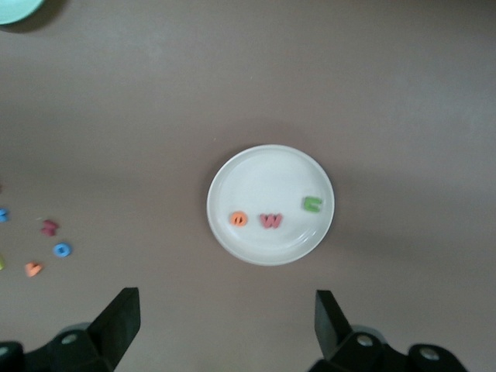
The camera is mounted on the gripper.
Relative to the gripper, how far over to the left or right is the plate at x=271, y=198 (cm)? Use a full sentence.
The lateral offset of the plate at x=271, y=198 from the gripper fingertips is 4.9 cm to the right.
